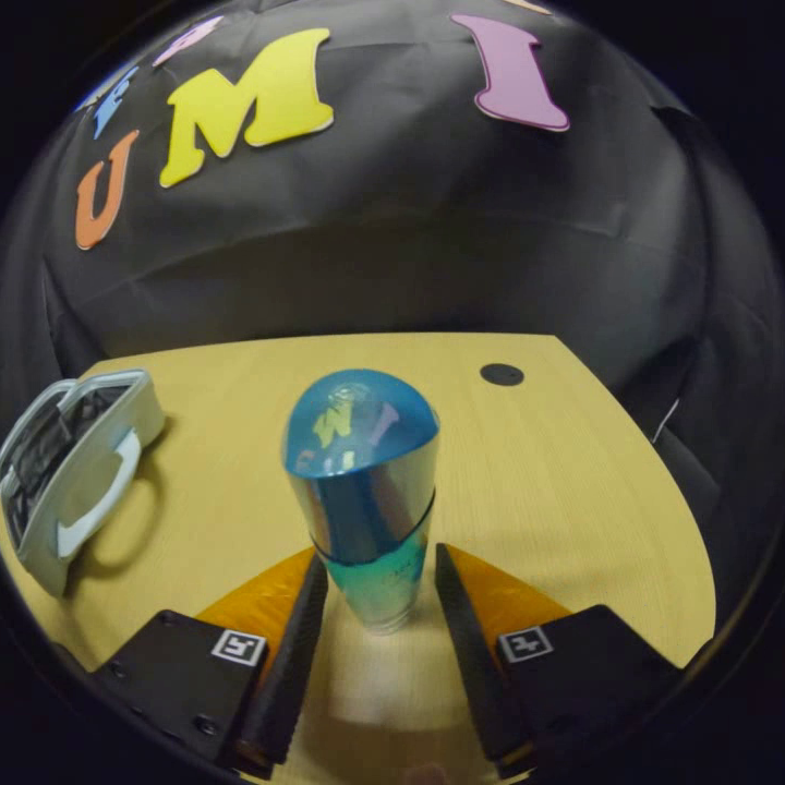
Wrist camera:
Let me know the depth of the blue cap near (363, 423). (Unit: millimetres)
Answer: The camera is 73 mm from the blue cap near (363, 423).
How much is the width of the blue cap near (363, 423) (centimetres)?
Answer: Around 3 cm, I'd say.
